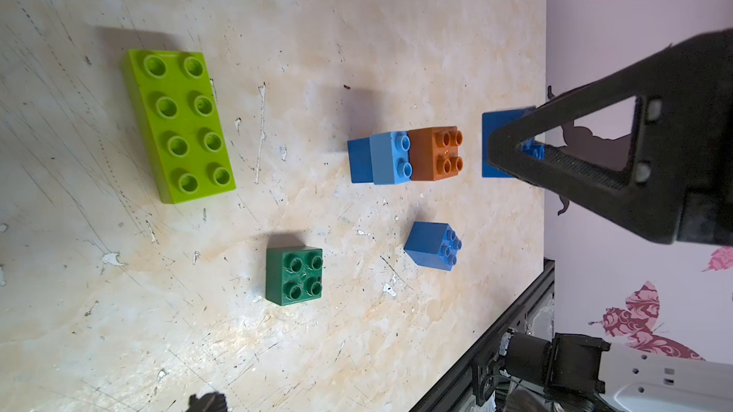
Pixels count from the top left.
(1) If you measured from the camera, would the dark green square brick seen at x=294, y=276 or the lime oblong brick seen at x=179, y=125 be closer?
Solution: the lime oblong brick
(2) The dark green square brick seen at x=294, y=276 from the lime oblong brick seen at x=179, y=125, distance?
Solution: about 0.099 meters
(3) how wide the dark green square brick seen at x=294, y=276 is?
Solution: about 0.036 meters
